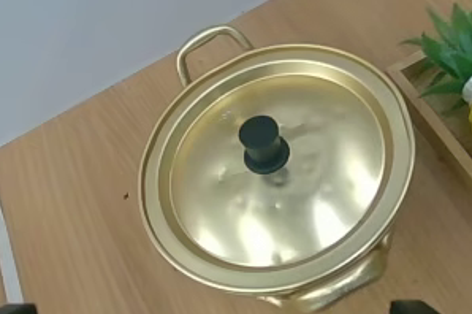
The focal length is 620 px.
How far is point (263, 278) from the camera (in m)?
0.330
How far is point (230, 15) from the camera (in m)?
0.540
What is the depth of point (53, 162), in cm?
51.0
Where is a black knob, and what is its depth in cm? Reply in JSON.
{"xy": [266, 151], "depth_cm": 34.5}
